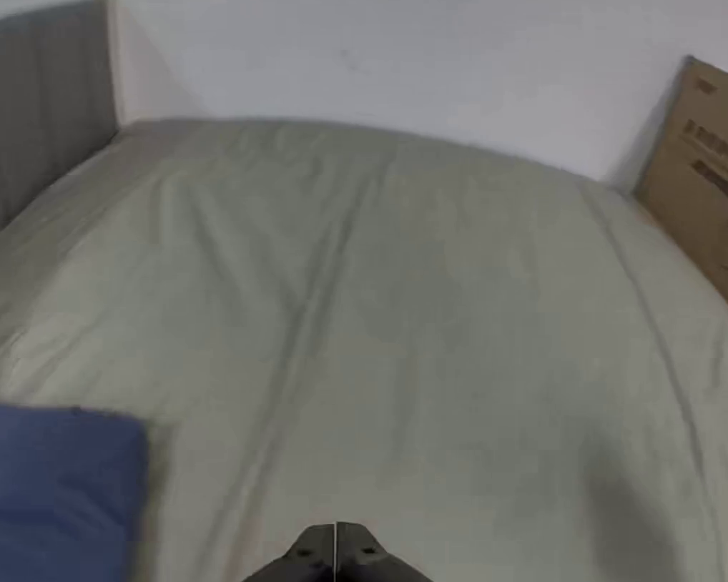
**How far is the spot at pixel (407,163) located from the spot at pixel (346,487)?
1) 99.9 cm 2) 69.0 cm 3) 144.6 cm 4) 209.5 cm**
2) 69.0 cm

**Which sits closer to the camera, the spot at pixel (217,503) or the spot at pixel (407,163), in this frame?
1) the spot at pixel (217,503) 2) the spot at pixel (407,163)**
1) the spot at pixel (217,503)

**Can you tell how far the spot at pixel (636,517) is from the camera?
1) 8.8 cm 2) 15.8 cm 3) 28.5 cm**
3) 28.5 cm

